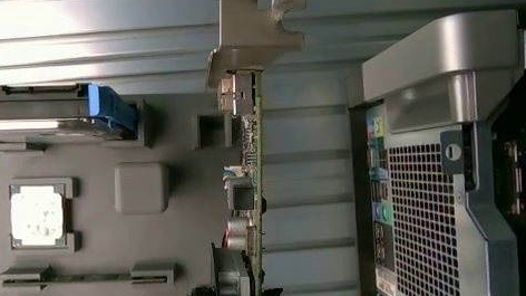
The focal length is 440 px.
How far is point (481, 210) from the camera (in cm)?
23.7
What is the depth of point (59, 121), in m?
0.24
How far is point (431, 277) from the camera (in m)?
0.29
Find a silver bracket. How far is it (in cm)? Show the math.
Pixel: (249, 34)
Opposite edges: (219, 38), (302, 41)
Span in the image = sqrt((302 - 219)**2 + (41 - 38)**2) = 83 px
Actual span ~ 2.4 cm
Distance = focal length * actual span / span in the image = 440 * 2.4 / 83 = 12.7 cm
